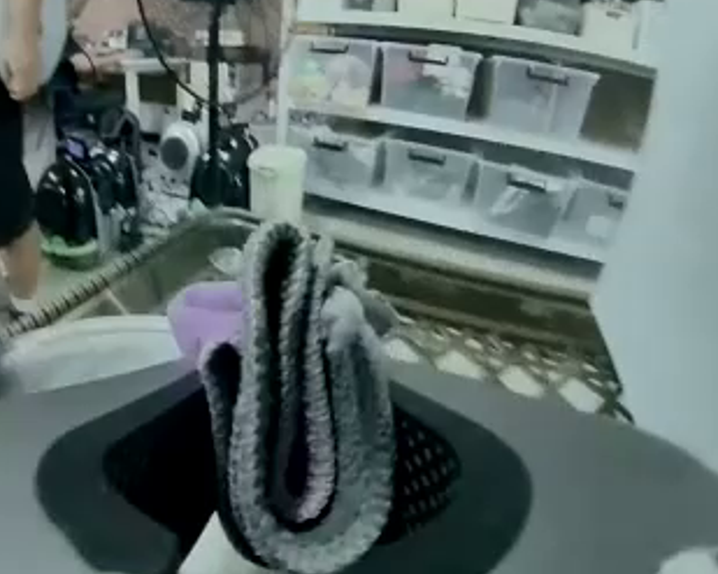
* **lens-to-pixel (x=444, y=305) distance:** 1 foot
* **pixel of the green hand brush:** not in this picture
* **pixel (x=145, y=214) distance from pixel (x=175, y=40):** 5 feet
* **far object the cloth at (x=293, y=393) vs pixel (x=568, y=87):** pixel (x=568, y=87)
